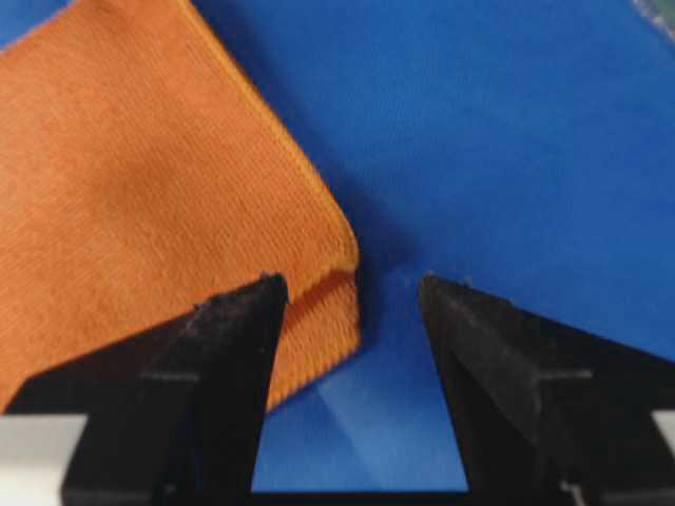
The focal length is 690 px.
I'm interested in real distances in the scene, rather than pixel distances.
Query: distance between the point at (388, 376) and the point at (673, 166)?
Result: It comes to 11.3 centimeters.
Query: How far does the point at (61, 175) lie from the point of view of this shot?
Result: Depth: 22.8 centimeters.
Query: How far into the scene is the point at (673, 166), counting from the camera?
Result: The depth is 21.7 centimeters.
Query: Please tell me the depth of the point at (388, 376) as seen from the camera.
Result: Around 20.9 centimeters.
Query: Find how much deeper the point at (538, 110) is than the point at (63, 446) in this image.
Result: Just about 15.1 centimeters.
